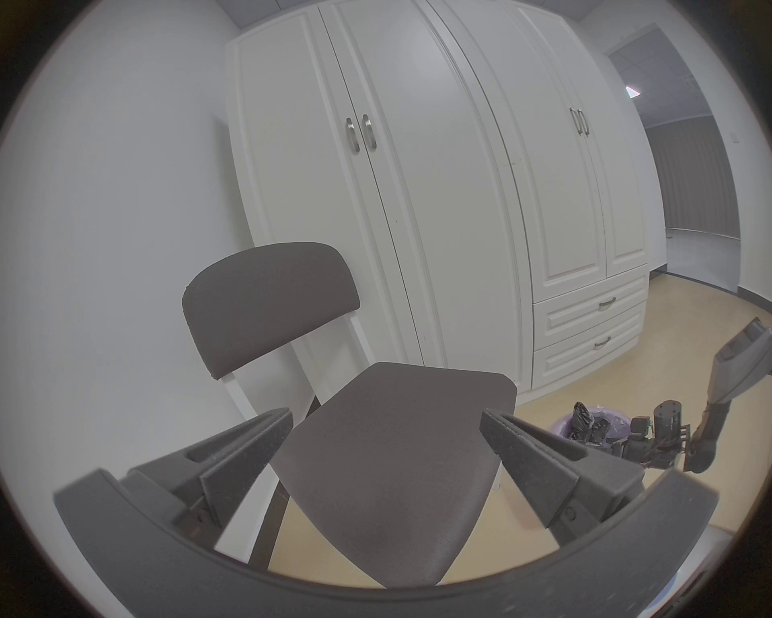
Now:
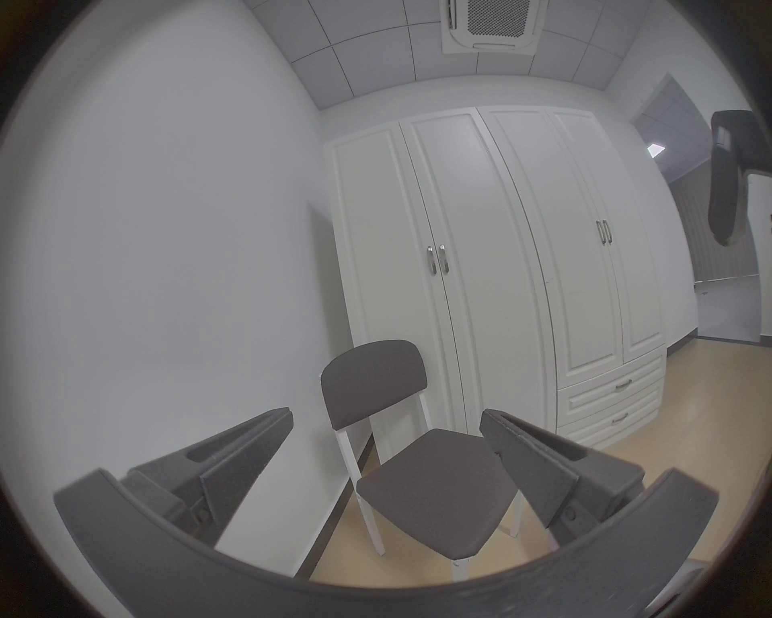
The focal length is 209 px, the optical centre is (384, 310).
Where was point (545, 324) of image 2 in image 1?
[514, 217]
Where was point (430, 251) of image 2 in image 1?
[350, 126]
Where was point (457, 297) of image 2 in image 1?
[391, 181]
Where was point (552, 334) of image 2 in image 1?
[523, 230]
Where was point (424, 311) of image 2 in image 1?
[347, 203]
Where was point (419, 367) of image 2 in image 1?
[344, 279]
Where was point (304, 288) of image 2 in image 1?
[205, 209]
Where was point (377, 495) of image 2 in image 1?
[290, 469]
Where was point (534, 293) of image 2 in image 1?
[497, 177]
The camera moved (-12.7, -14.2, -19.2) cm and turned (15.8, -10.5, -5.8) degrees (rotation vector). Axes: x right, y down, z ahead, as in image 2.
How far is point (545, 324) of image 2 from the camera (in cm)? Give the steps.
Match in image 1: (514, 217)
Lens distortion: too large to triangulate
Estimated depth ≈ 68.5 cm
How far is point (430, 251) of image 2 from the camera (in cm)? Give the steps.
Match in image 1: (350, 126)
Lens distortion: too large to triangulate
Estimated depth ≈ 77.1 cm
